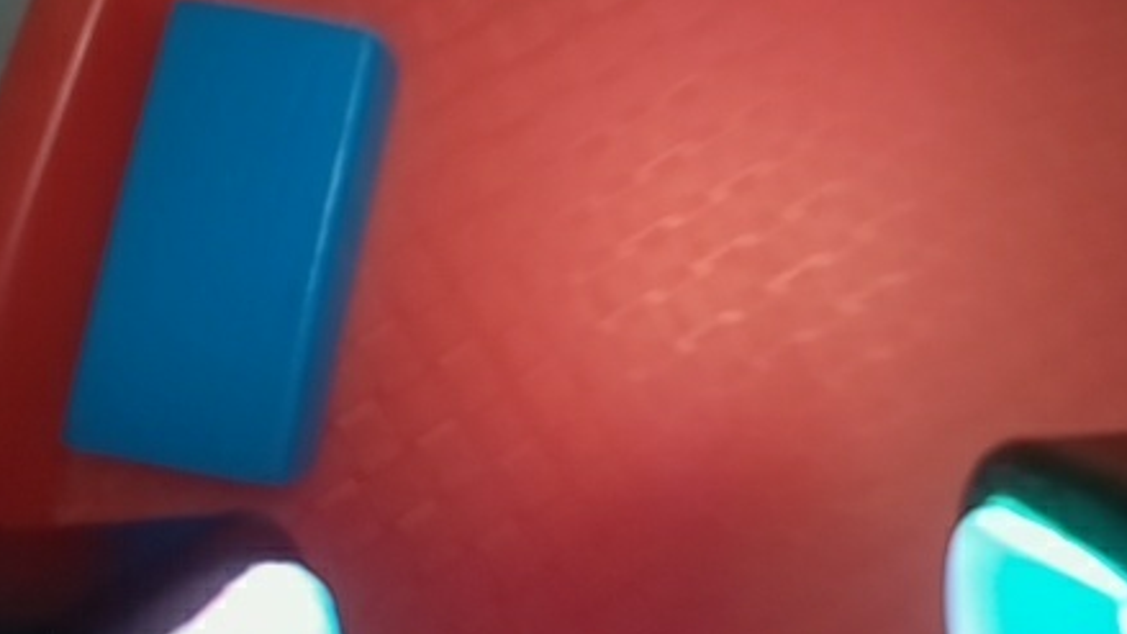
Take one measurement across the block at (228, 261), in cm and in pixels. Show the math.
Real size: about 5.8 cm
Opposite edges: (181, 471), (284, 13)
Apparent size = sqrt((284 - 181)^2 + (471 - 13)^2) = 469 px
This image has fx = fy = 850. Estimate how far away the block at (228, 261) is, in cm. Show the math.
Depth = focal length * real size / apparent size = 850 * 5.8 / 469 = 10.5 cm
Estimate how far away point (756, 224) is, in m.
0.125
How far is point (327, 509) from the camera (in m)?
0.112
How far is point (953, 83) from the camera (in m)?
0.132
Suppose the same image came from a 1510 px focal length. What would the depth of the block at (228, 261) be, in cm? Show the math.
Depth = focal length * real size / apparent size = 1510 * 5.8 / 469 = 18.7 cm
